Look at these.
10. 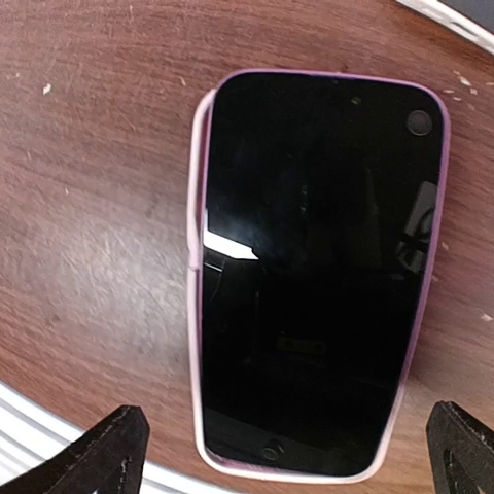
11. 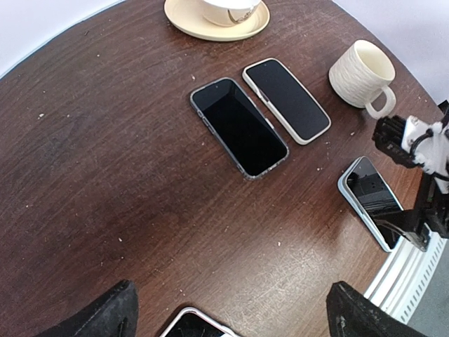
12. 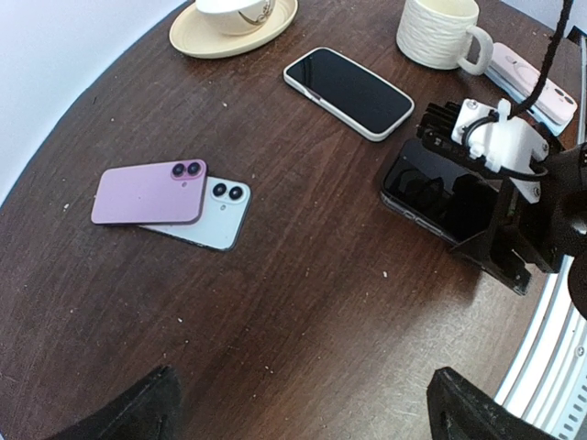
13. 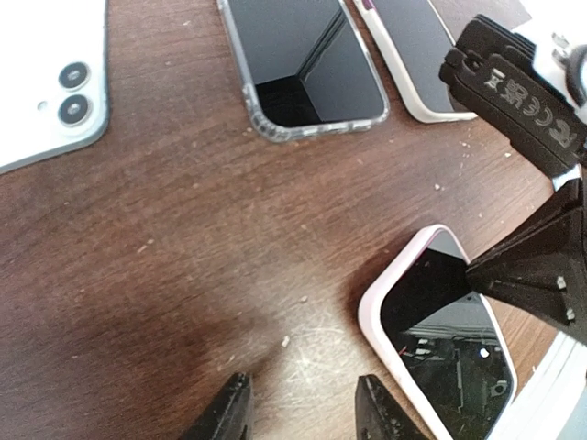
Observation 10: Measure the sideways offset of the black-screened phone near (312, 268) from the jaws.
right 0.008m
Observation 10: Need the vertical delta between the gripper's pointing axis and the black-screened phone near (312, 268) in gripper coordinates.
up 0.039m
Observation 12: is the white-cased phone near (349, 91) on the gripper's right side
yes
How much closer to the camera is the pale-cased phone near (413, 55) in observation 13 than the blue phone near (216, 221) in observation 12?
0.124m
